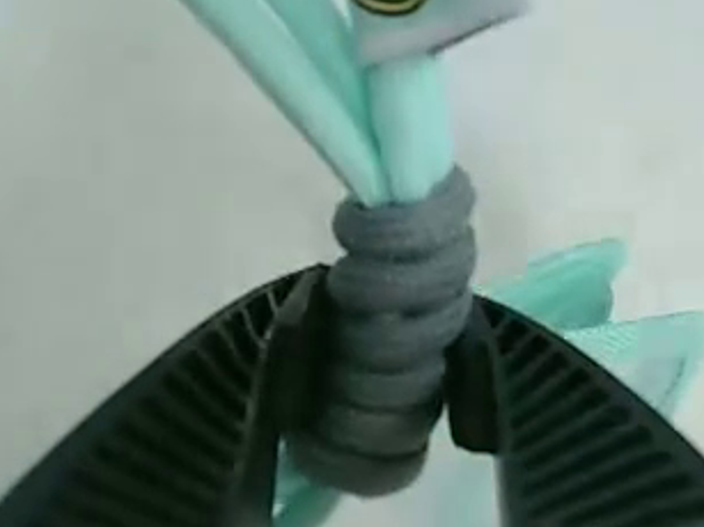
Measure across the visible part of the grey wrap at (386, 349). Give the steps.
Real size ≈ 3.7 cm
Endpoints: (360, 496), (413, 205)
Apparent size = √((413 − 360)² + (496 − 205)²) = 296 px
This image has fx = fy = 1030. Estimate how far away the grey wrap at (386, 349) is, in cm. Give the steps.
Distance = focal length × real size / apparent size = 1030 × 3.7 / 296 = 12.9 cm
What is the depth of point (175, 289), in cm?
32.0
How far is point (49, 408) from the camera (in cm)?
30.8
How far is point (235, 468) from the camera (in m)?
0.094
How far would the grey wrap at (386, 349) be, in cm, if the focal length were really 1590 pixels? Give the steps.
Distance = focal length × real size / apparent size = 1590 × 3.7 / 296 = 19.9 cm
